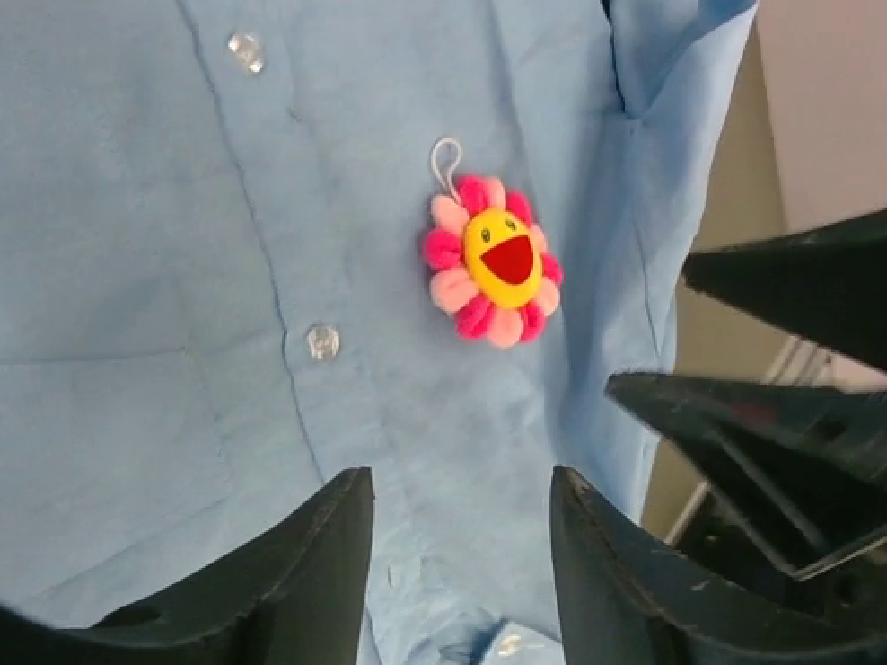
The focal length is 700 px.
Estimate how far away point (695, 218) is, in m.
0.329
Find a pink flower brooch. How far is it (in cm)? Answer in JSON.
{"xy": [498, 279], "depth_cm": 27.3}
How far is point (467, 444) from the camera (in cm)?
28.5
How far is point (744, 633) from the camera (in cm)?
6.7
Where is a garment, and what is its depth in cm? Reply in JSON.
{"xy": [153, 315], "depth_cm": 19.0}
